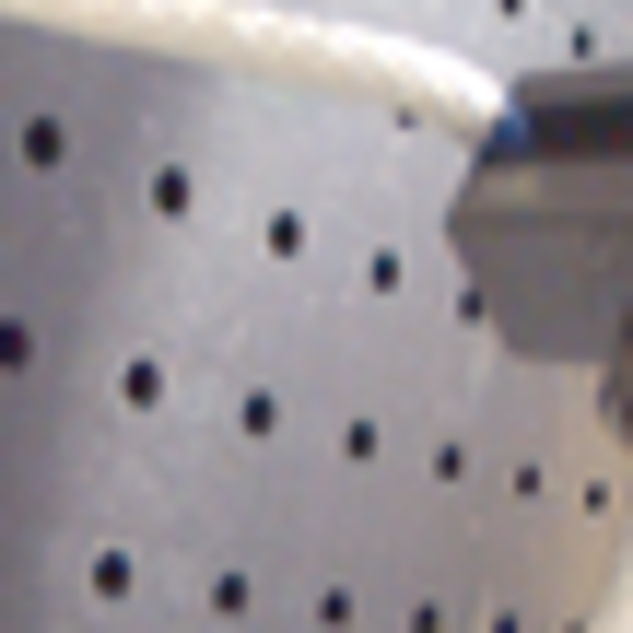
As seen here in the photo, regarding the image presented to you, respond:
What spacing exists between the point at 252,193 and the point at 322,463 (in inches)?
1.61

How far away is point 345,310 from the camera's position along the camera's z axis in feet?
0.760

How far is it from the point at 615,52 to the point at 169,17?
0.181 metres

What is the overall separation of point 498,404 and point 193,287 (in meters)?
0.080

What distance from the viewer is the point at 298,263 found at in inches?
8.82

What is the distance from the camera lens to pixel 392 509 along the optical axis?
24.2cm

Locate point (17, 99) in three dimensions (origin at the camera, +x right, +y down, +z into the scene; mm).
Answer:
(-46, -25, 187)

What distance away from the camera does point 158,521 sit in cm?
20.8

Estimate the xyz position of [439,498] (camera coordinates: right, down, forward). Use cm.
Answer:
(2.5, 2.8, 25.0)

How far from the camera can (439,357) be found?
248 millimetres

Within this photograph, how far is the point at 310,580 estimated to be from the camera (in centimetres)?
23.0

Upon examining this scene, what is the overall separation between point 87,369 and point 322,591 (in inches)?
2.40

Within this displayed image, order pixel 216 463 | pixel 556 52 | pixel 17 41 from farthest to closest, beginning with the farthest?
pixel 556 52
pixel 216 463
pixel 17 41

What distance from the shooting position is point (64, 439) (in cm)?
19.5

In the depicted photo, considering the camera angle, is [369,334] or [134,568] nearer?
[134,568]

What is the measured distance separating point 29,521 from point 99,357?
23mm

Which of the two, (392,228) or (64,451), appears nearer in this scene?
(64,451)

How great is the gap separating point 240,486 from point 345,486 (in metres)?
0.025

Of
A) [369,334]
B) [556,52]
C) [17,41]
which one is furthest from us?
[556,52]

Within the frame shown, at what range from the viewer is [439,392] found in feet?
0.816

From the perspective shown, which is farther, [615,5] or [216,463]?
[615,5]

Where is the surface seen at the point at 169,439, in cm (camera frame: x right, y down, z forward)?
(-2.5, 1.6, 20.8)

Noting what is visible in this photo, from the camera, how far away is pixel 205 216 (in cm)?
21.0
